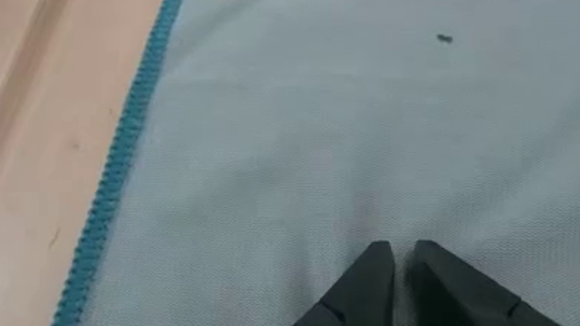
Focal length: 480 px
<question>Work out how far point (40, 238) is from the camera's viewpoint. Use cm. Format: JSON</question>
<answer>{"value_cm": 12.7}</answer>
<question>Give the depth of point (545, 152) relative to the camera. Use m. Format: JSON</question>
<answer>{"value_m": 0.111}</answer>
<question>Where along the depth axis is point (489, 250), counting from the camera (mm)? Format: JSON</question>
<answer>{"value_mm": 104}</answer>
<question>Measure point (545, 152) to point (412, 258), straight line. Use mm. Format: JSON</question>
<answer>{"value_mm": 44}</answer>
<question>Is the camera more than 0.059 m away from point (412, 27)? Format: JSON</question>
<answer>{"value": true}</answer>
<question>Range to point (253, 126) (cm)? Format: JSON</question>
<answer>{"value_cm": 12.9}</answer>
